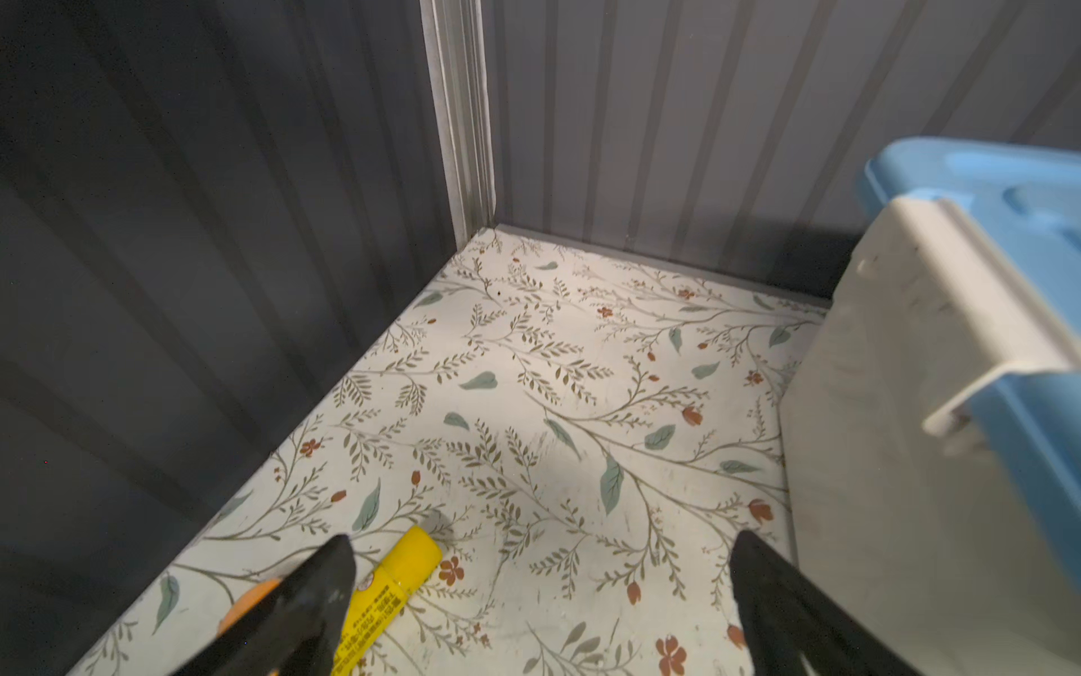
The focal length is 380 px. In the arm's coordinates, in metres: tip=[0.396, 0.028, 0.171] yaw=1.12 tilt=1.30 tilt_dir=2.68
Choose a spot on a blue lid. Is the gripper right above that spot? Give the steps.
Blue lid: at (932, 170)
Spot straight below the gripper: (532, 674)
Offset right in the image ≈ 0.182 m
Offset up in the image ≈ 0.139 m
Image right, in the arm's axes = (cos(yaw), sin(yaw)) = (cos(1.12), sin(1.12)) = (0.436, 0.900)
Image up, in the arm's axes = (-sin(yaw), cos(yaw)) = (-0.900, 0.436)
Move = offset right × image right + offset up × image up = 0.182 × (0.436, 0.900) + 0.139 × (-0.900, 0.436) = (-0.046, 0.224) m
Goal = tip + move = (0.396, 0.028) + (-0.046, 0.224) = (0.350, 0.252) m
Distance to move = √((-0.046)² + 0.224²) = 0.229 m
Lined up (within 0.02 m)? 0.229 ≥ 0.02, so no
